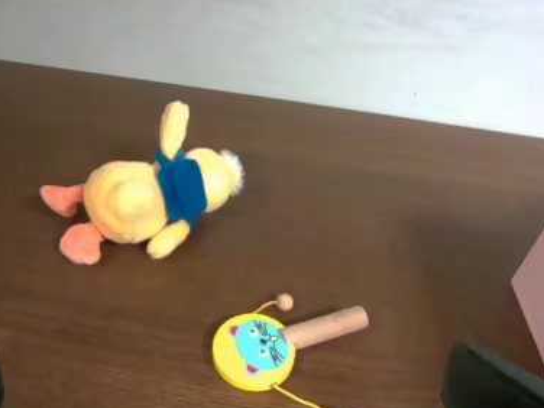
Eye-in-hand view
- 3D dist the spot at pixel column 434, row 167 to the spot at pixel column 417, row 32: 16 cm
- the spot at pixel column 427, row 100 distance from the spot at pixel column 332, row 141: 15 cm
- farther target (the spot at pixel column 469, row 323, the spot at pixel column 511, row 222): the spot at pixel column 511, row 222
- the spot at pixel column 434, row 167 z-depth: 52 cm
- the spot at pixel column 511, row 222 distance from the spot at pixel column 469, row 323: 16 cm
